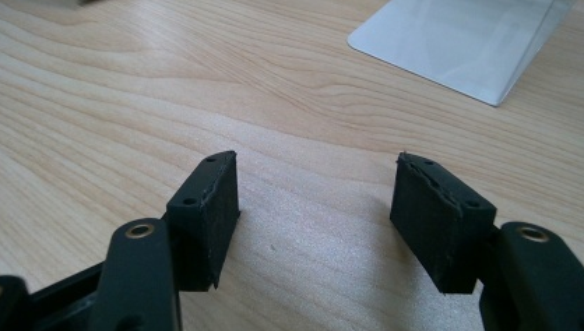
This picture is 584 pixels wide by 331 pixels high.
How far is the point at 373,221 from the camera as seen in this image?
0.350 feet

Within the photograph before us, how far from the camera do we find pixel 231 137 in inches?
5.05

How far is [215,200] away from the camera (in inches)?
2.83

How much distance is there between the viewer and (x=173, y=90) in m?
0.145

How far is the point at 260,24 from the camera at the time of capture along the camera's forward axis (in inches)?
7.11

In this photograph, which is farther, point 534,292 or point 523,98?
point 523,98

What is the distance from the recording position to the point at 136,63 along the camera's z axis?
157 mm

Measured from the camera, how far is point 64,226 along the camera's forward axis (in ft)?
0.340

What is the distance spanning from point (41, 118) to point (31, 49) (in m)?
0.059

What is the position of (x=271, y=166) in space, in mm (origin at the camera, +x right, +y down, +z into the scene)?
(-8, 1, 120)

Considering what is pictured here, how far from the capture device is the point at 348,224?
0.348 ft

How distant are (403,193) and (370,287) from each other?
3.1 centimetres

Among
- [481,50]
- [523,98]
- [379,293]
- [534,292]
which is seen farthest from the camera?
[481,50]

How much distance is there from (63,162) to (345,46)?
145 millimetres

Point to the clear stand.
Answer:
[464, 41]

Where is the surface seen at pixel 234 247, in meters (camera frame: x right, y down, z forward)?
(-0.019, 0.027, 0.101)

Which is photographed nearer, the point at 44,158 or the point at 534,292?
the point at 534,292

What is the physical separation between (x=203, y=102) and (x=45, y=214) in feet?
0.242
